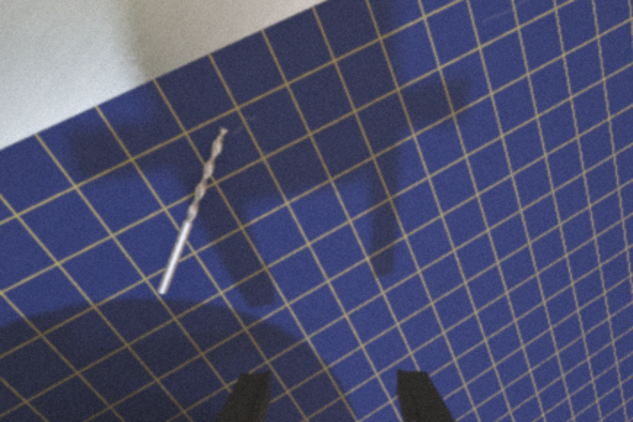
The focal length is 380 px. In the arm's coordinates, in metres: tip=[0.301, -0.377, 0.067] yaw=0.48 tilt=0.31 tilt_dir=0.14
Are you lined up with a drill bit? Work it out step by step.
Drill bit: at (190, 216)
Going straight down, the gripper lands at: (304, 316)
Gap right in the picture ≈ -0.037 m
Gap up in the picture ≈ 0.045 m
Picture right, in the arm's axes = (cos(yaw), sin(yaw)) = (cos(0.48), sin(0.48)) = (0.887, 0.462)
Picture up, in the arm's axes = (-sin(yaw), cos(yaw)) = (-0.462, 0.887)
Move = gap right * picture right + gap up * picture up = -0.037 * (0.887, 0.462) + 0.045 * (-0.462, 0.887) = (-0.054, 0.023) m
New position = tip + move = (0.301, -0.377) + (-0.054, 0.023) = (0.247, -0.354) m
Distance to move = sqrt((-0.054)^2 + 0.023^2) = 0.059 m
Lined up (within 0.02 m)? 0.059 >= 0.02, so no
